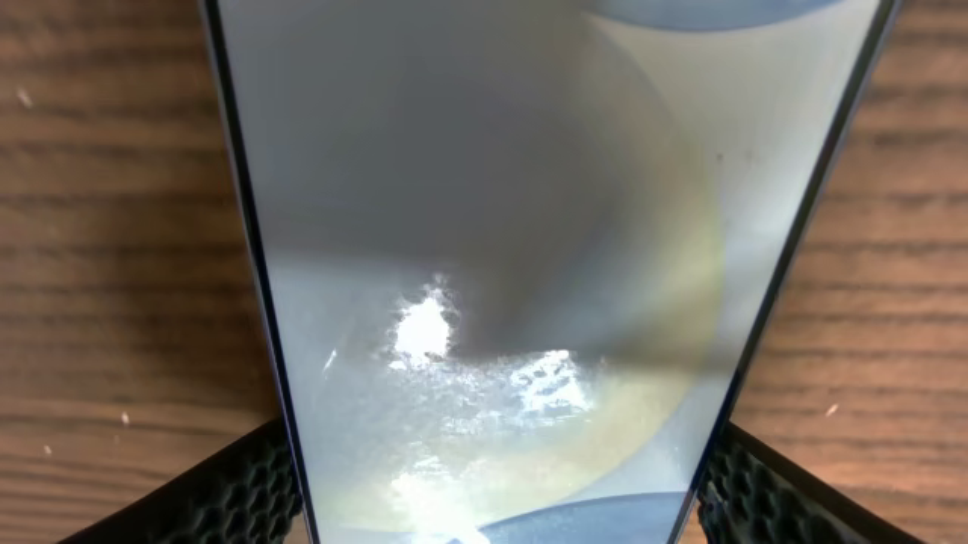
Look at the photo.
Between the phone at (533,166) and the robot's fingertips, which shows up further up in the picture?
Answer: the phone at (533,166)
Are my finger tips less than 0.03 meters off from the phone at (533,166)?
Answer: no
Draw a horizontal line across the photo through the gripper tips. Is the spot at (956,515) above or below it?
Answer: below
